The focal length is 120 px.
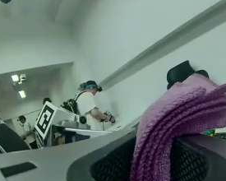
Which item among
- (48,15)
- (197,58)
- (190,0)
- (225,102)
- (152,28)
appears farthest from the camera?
(48,15)

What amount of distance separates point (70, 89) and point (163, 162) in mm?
3450

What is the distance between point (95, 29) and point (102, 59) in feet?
1.799

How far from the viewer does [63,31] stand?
8.942 ft

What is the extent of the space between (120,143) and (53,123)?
20.5cm

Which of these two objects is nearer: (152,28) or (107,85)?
(152,28)

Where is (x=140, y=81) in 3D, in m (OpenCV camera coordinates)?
(0.385, -0.133, 1.772)

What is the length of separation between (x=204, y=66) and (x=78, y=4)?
263.2cm

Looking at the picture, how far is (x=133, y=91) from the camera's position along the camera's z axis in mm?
1946

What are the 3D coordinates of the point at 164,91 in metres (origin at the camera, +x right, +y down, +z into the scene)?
(0.645, 0.018, 1.486)

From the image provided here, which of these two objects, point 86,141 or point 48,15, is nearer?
point 86,141

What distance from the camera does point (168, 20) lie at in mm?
1021

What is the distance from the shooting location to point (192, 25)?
3.114 feet

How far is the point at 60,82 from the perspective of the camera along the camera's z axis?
11.276 feet

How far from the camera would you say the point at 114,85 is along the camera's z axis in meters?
2.287

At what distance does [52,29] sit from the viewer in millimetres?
2574

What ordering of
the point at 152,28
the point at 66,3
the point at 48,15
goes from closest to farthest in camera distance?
the point at 152,28
the point at 66,3
the point at 48,15

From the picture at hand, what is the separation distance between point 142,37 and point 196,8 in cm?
68.6

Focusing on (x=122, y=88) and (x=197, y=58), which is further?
(x=122, y=88)

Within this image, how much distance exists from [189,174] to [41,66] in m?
2.748

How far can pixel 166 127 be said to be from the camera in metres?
0.074

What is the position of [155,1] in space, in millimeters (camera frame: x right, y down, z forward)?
(404, -951, 1062)

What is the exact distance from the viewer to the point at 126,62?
5.515 feet
